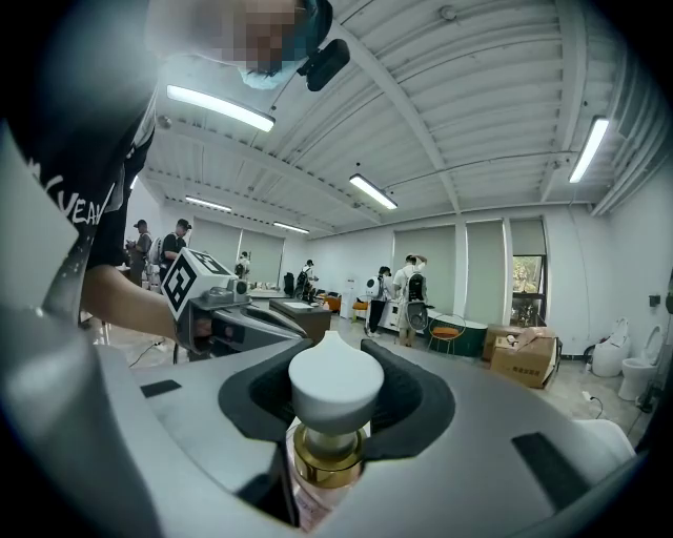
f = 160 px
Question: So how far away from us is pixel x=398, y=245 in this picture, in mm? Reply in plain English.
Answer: The range from the camera to pixel x=398, y=245 is 4058 millimetres.

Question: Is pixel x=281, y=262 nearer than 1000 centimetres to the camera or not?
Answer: Yes

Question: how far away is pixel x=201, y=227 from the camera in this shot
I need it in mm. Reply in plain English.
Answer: Measured from the camera, pixel x=201, y=227 is 3988 millimetres away.

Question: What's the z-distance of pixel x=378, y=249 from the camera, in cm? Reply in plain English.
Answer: The distance between the lens and pixel x=378, y=249 is 440.4 centimetres.

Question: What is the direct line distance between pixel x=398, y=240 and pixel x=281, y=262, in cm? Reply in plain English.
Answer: Between pixel x=398, y=240 and pixel x=281, y=262, the distance is 369.4 centimetres.

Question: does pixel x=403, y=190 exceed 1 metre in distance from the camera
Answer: Yes

